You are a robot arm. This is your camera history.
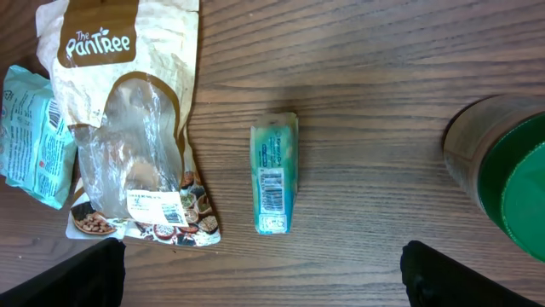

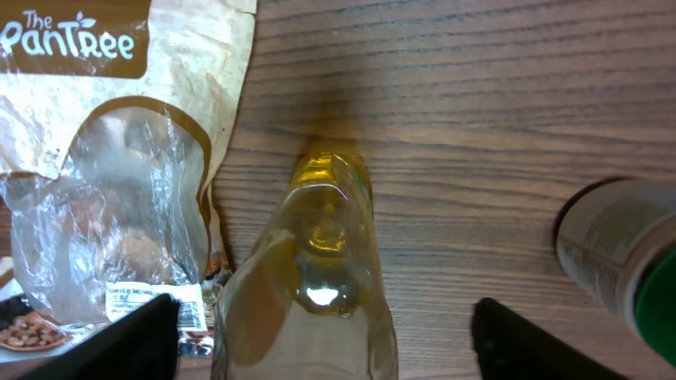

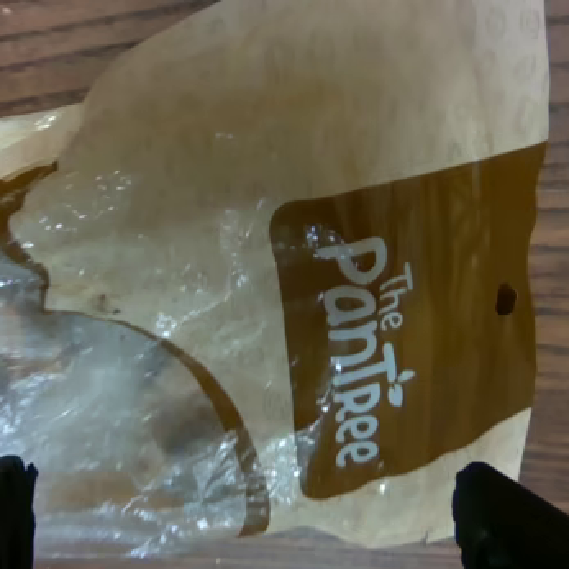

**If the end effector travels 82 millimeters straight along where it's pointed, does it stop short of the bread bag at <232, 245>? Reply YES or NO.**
NO

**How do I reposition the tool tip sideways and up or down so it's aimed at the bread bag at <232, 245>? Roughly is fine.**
left: 6 millimeters and up: 28 millimeters

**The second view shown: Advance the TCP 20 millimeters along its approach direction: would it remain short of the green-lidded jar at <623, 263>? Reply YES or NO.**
YES

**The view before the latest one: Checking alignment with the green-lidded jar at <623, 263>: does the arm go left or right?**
right

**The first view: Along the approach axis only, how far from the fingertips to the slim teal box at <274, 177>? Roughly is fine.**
80 millimeters

